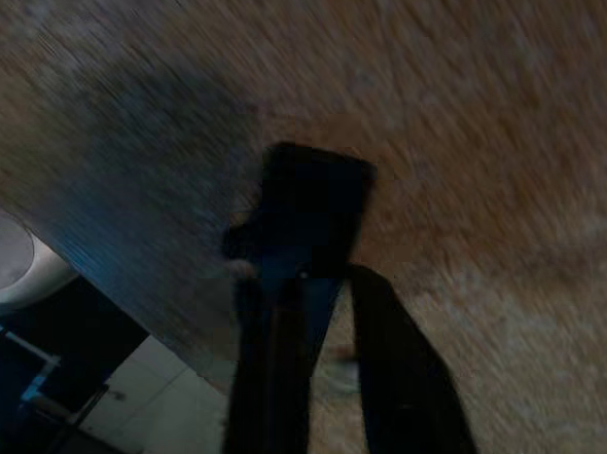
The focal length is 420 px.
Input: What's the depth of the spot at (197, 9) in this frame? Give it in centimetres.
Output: 11.0 centimetres
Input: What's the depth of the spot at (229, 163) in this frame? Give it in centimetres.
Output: 13.0 centimetres
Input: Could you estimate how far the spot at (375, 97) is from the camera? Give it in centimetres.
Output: 11.2 centimetres
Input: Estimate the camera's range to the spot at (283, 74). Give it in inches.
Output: 4.5 inches
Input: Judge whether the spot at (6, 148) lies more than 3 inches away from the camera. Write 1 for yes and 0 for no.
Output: 1
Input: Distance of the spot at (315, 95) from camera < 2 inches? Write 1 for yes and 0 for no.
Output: 0
